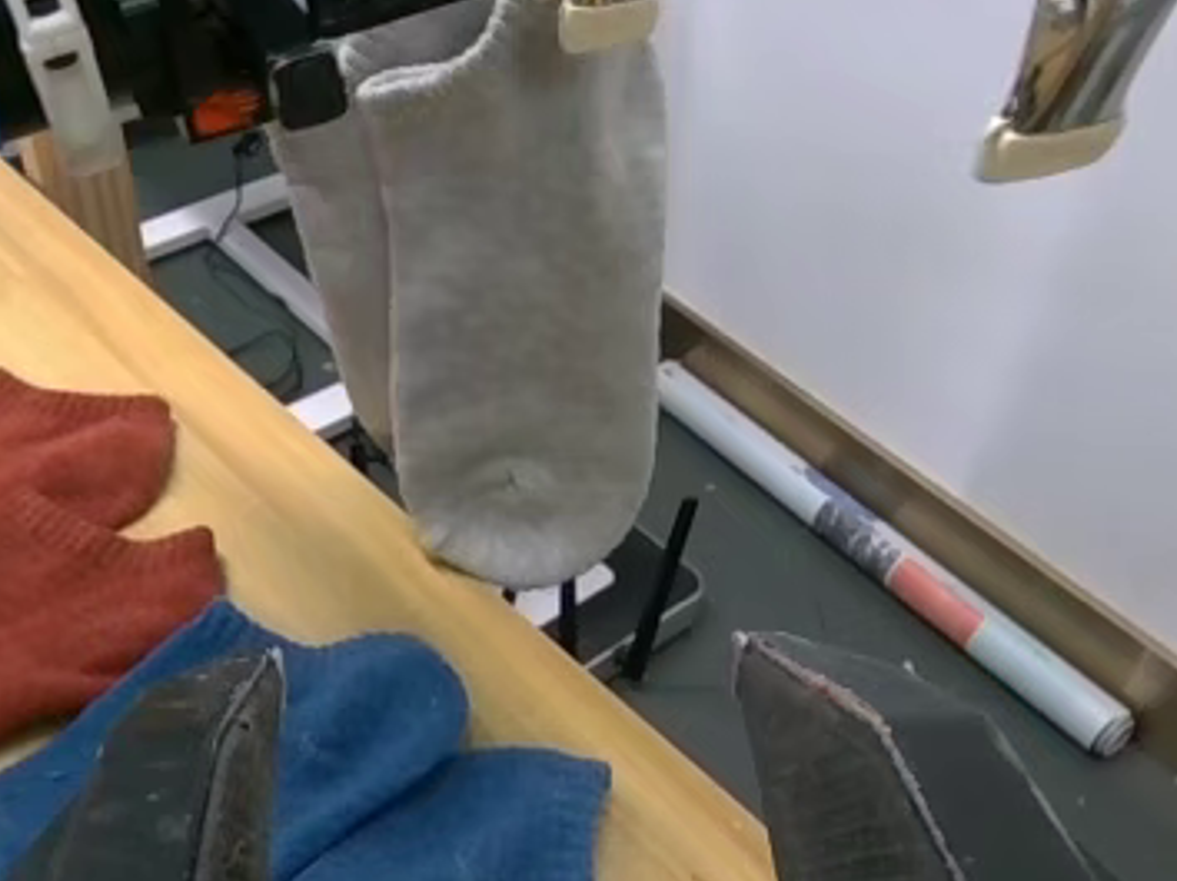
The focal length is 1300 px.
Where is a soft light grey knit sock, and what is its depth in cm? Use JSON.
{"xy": [520, 151], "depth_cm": 31.6}
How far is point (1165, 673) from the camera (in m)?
1.132
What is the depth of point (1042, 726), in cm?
116.8
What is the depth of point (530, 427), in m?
0.374
